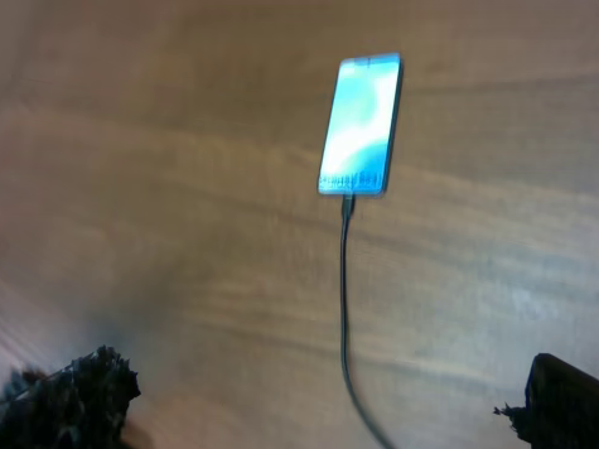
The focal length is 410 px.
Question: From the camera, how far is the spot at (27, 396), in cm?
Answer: 7.1

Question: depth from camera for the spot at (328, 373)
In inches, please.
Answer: 14.9

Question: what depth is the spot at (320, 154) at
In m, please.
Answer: 0.453

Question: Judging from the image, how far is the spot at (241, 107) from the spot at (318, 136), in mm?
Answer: 129

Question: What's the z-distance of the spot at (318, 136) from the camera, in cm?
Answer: 46.2

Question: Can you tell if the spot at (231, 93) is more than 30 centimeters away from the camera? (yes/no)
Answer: yes

